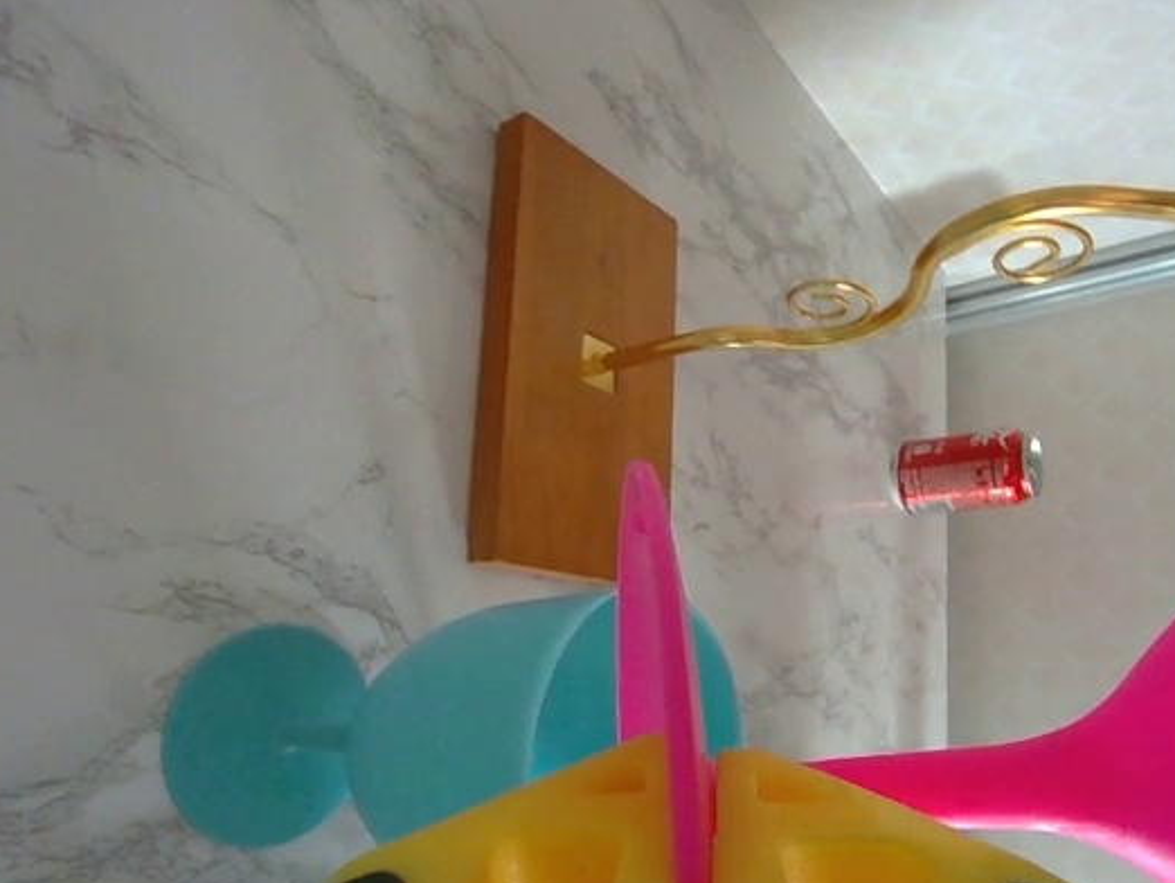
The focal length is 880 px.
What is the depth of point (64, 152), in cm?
26.8
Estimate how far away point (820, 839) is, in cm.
7.0
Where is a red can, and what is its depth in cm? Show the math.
Location: (987, 467)
Edges: (894, 478), (1042, 464)
Span in pixels = √((1042 − 894)² + (478 − 464)²) = 149 px
Physical span ≈ 12.1 cm
Distance = focal length × physical span ÷ span in pixels = 880 × 12.1 ÷ 149 = 71.5 cm
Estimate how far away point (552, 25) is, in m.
0.463
